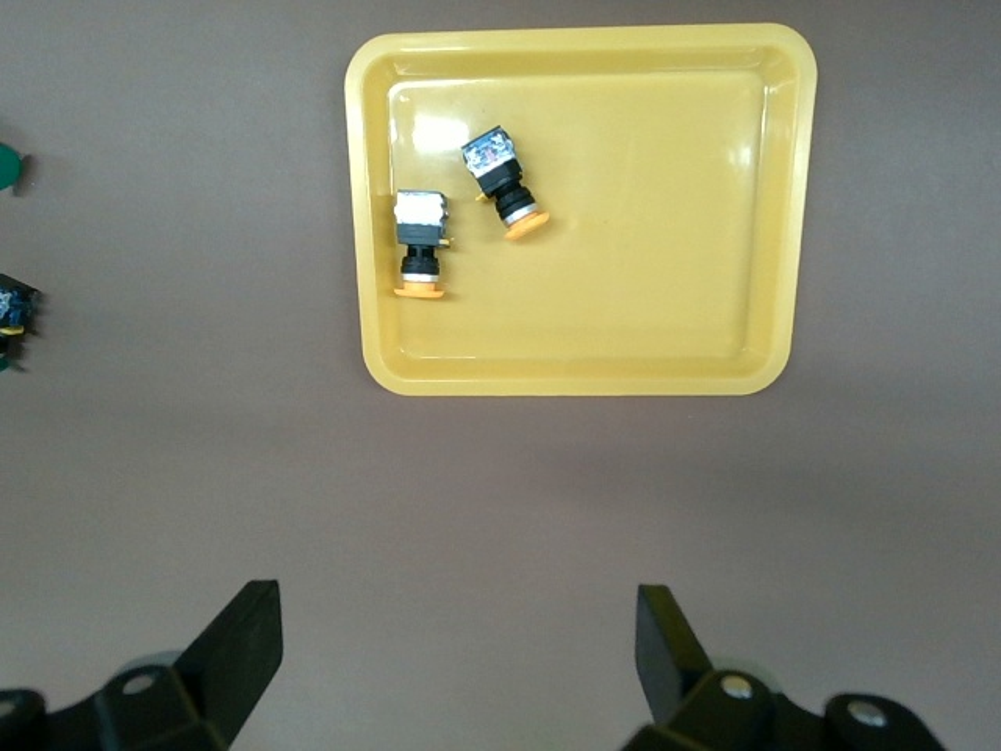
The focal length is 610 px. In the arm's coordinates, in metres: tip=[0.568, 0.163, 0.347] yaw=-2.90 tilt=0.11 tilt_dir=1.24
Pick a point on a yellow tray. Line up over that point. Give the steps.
Yellow tray: pixel (662, 136)
Where the gripper would land: (512, 364)
Error right in the image ~ 0.115 m
Error up in the image ~ 0.174 m
Image right, in the arm's axes = (cos(yaw), sin(yaw)) = (cos(-2.90), sin(-2.90)) = (-0.971, -0.239)
Image up, in the arm's axes = (-sin(yaw), cos(yaw)) = (0.239, -0.971)
Move = error right * image right + error up * image up = 0.115 * (-0.971, -0.239) + 0.174 * (0.239, -0.971) = (-0.070, -0.196) m
Goal = tip + move = (0.568, 0.163) + (-0.070, -0.196) = (0.498, -0.033) m
Distance to move = sqrt((-0.070)**2 + (-0.196)**2) = 0.208 m
Lined up to begin with (within 0.02 m)? 0.208 >= 0.02, so no
